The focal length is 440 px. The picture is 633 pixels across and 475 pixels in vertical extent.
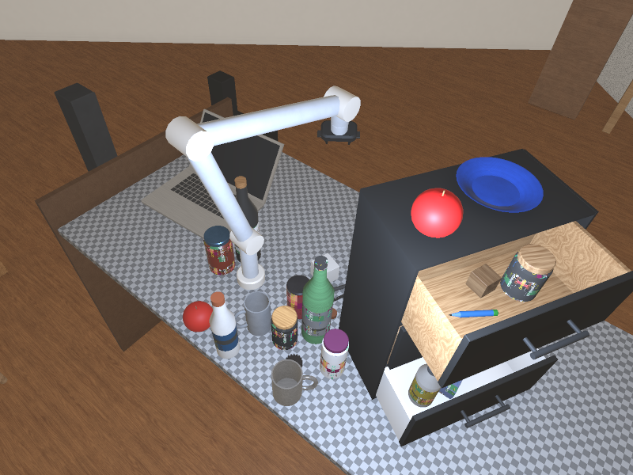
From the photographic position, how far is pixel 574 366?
3.759 ft

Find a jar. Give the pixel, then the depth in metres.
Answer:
(334, 353), 1.000 metres

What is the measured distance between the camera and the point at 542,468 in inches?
38.38

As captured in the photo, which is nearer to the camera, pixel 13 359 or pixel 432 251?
pixel 432 251

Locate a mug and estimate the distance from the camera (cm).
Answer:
[256, 320], 110.8 cm

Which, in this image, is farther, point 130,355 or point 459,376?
point 130,355

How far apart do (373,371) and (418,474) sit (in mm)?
235

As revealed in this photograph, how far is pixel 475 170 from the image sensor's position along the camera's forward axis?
0.851 metres

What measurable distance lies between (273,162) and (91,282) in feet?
2.686

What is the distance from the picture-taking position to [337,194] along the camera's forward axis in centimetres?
156.4

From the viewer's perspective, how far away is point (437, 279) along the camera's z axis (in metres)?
0.888

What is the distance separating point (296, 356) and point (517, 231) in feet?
2.036

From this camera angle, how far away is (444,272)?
893 millimetres

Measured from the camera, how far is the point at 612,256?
0.780 m

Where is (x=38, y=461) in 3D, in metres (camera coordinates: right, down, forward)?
(-1.051, 0.847, 1.652)

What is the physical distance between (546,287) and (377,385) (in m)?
0.419

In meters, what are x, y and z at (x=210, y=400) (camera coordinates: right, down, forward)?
(-0.447, 0.684, 1.838)

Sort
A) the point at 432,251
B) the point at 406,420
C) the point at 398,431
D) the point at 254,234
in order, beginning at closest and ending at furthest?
1. the point at 432,251
2. the point at 406,420
3. the point at 398,431
4. the point at 254,234

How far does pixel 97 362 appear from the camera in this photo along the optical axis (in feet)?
6.332
